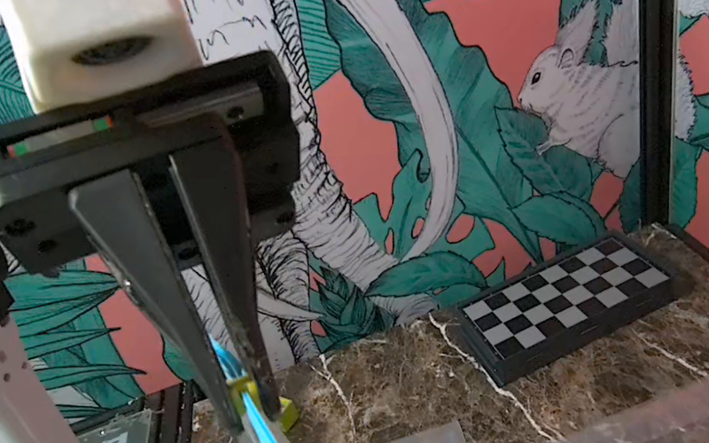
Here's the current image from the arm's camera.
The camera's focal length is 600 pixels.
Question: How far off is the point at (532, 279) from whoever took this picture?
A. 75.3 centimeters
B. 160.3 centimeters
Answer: A. 75.3 centimeters

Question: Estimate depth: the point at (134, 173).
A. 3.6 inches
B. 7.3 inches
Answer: B. 7.3 inches

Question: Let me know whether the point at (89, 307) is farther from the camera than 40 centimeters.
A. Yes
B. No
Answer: A. Yes

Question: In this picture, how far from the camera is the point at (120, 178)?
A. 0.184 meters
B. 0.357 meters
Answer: A. 0.184 meters

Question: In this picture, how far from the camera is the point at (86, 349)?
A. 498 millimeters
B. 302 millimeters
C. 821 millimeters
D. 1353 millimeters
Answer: C. 821 millimeters

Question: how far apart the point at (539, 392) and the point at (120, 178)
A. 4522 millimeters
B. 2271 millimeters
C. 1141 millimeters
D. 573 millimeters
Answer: D. 573 millimeters

